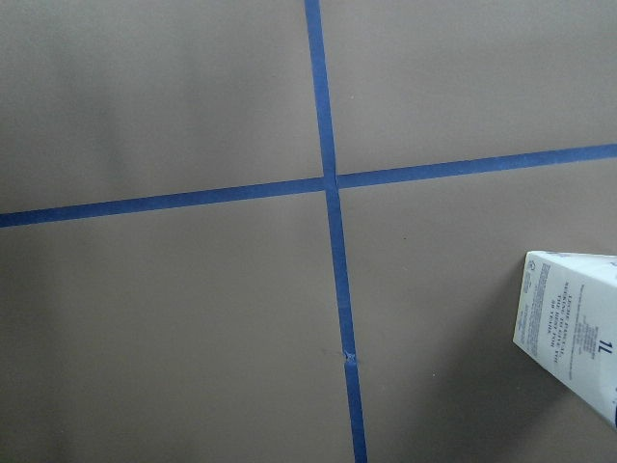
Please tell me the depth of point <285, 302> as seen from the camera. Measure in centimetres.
33.5 centimeters or so.
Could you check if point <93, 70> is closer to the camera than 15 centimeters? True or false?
false
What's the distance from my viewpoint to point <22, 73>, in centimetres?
Depth: 31.7 centimeters.
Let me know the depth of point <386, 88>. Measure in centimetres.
I'd estimate 31.0 centimeters.
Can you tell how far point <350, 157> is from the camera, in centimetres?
Roughly 31.8 centimeters from the viewpoint.
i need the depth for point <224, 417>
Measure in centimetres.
The depth is 34.9 centimeters.
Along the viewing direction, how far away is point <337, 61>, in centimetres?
Estimated at 30.9 centimeters.
